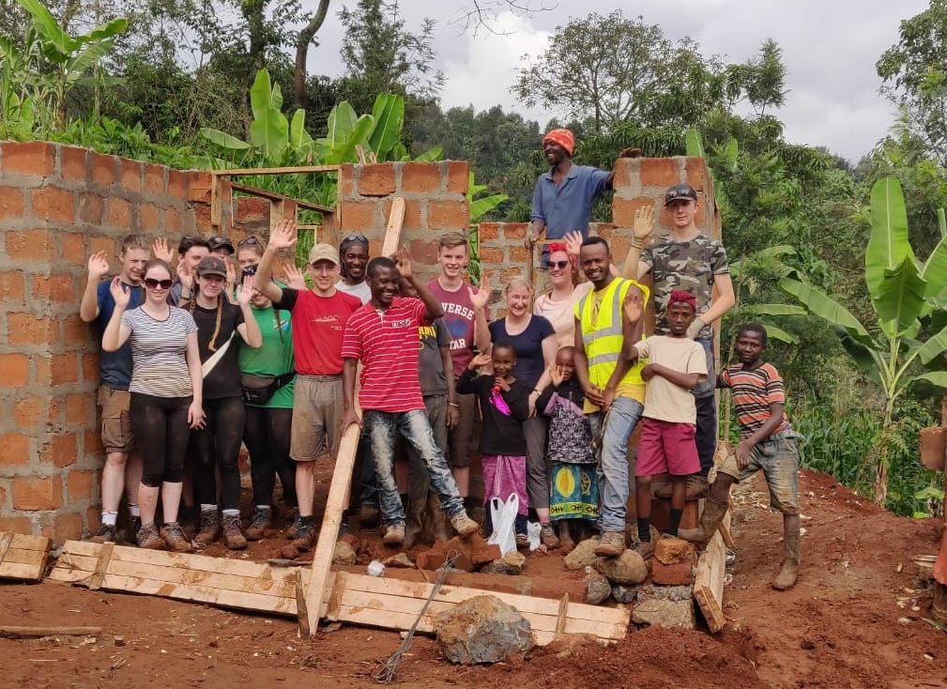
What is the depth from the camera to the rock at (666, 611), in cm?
452.0
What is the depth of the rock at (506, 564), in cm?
523.4
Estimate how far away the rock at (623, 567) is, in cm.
469.9
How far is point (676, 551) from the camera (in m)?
4.633
